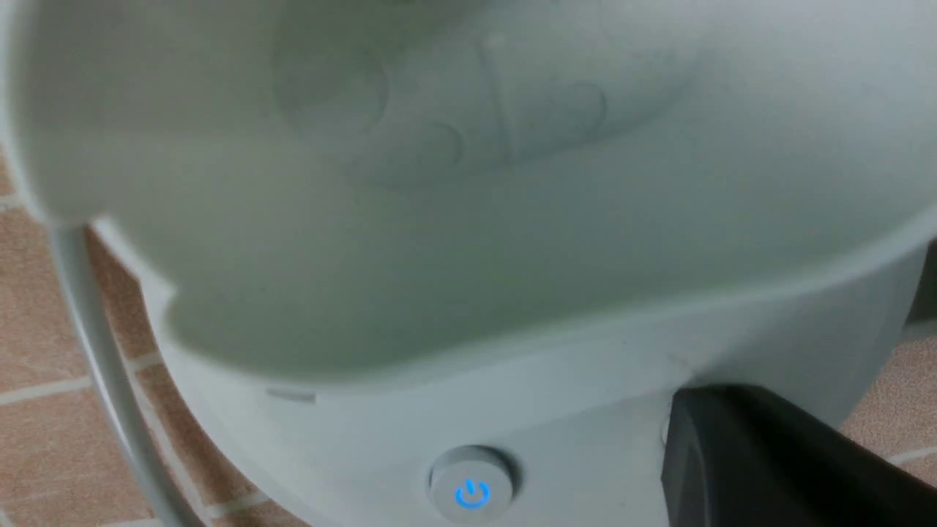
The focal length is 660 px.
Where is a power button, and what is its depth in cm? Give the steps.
Pixel: (470, 478)
Endpoints: (429, 485), (513, 485)
Apparent size = 513 − 429 = 84 px
Actual size ≈ 1.6 cm
Depth = focal length × actual size ÷ apparent size = 660 × 1.6 ÷ 84 = 12.6 cm
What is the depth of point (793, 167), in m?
0.069
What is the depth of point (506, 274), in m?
0.071
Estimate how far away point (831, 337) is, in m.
0.123
